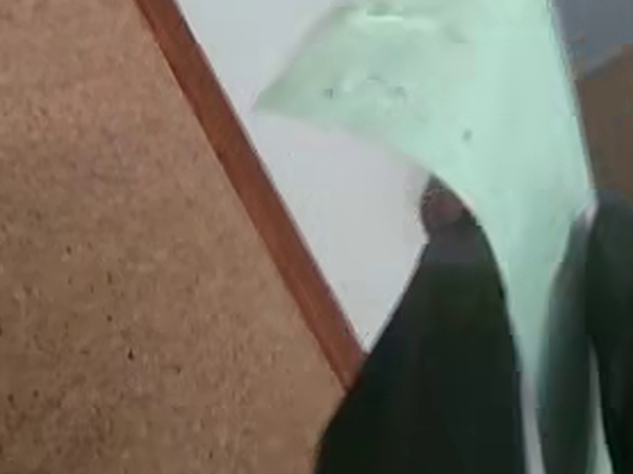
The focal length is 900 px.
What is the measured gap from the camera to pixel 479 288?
0.07 metres

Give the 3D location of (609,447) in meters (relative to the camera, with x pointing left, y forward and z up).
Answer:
(-0.023, 0.070, -0.017)

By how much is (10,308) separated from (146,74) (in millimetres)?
96

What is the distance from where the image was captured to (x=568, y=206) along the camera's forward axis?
8.5 centimetres

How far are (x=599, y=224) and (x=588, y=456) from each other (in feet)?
0.07

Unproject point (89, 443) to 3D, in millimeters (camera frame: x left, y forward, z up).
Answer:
(39, 170, -36)

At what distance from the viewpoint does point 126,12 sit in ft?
0.83

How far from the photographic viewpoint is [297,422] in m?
0.23

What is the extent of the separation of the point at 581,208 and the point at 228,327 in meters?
0.14

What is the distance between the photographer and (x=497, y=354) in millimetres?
64

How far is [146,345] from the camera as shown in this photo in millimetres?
194

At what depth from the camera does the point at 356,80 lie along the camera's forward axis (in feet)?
0.23

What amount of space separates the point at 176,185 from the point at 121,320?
0.05 meters

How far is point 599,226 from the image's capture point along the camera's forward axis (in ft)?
0.27

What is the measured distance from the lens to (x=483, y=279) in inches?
2.82

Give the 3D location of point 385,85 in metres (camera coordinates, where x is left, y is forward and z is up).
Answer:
(-0.006, 0.072, 0.012)

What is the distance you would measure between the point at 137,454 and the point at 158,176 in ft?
0.24
